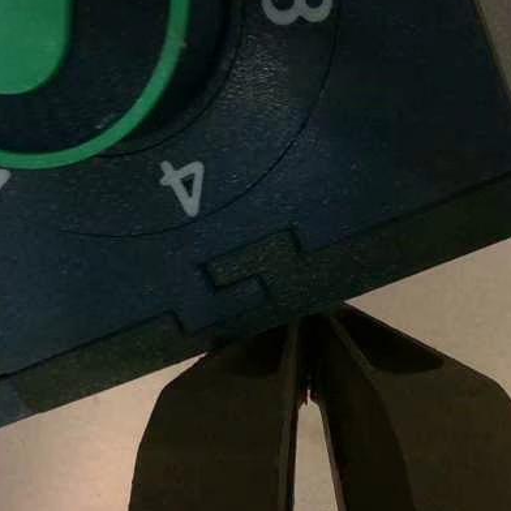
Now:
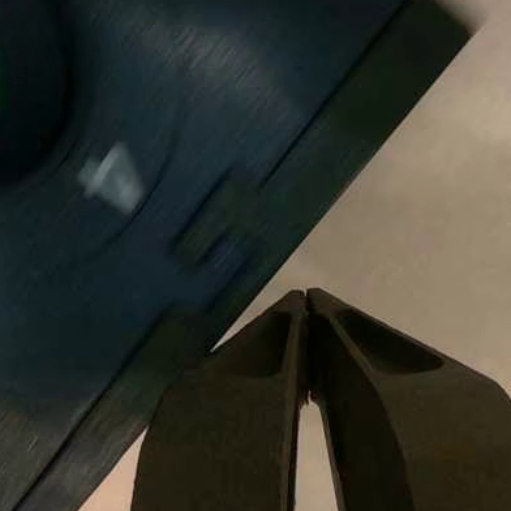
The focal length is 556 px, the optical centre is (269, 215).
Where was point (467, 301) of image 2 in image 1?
out of view
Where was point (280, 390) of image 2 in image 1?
on the gripper
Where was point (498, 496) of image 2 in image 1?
on the gripper
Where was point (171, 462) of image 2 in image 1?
on the gripper
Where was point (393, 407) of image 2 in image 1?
on the gripper
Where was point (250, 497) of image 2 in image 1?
on the gripper
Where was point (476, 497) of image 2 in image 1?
on the gripper
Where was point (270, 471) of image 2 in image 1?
on the gripper
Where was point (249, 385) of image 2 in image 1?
on the gripper
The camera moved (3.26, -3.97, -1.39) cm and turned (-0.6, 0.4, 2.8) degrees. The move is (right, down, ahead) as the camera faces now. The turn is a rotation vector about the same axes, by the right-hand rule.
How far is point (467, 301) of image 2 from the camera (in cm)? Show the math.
Same point in image 1: out of view, so can't triangulate
Depth ≈ 18.4 cm
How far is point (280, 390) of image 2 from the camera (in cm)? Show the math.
Same point in image 1: it moves with the camera, so can't triangulate
Depth ≈ 8.4 cm
